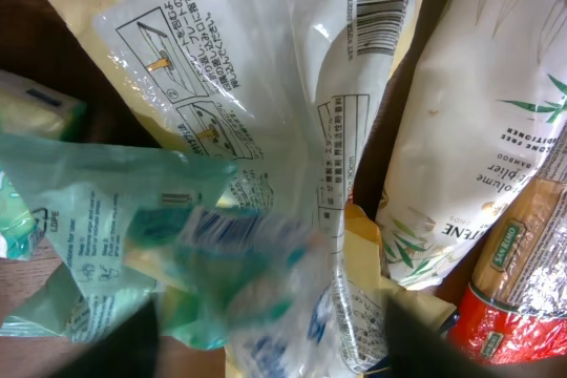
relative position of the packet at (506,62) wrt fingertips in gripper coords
0.094 metres right, 0.059 metres up, 0.072 metres forward

